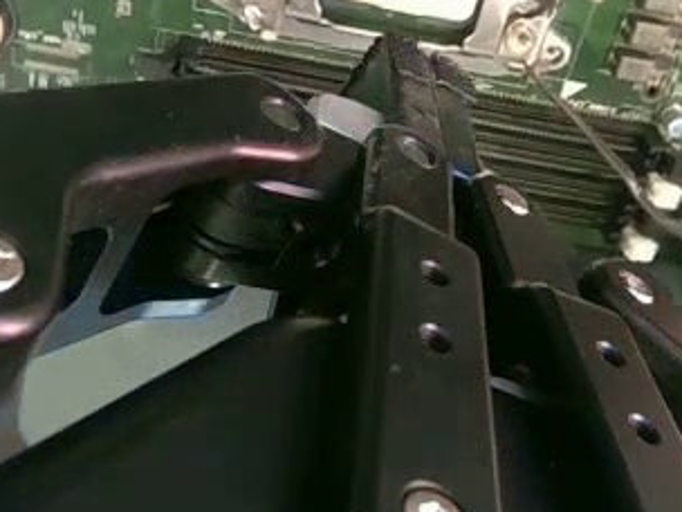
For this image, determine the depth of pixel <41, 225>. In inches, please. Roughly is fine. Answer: 3 in from the camera.
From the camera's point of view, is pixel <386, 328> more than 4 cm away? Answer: Yes
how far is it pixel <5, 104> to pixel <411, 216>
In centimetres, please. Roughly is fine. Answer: I'd say 5 cm.
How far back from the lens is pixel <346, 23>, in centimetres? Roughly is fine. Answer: I'd say 23 cm.
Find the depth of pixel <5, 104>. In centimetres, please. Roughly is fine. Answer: Around 9 cm.
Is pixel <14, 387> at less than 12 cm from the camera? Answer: Yes
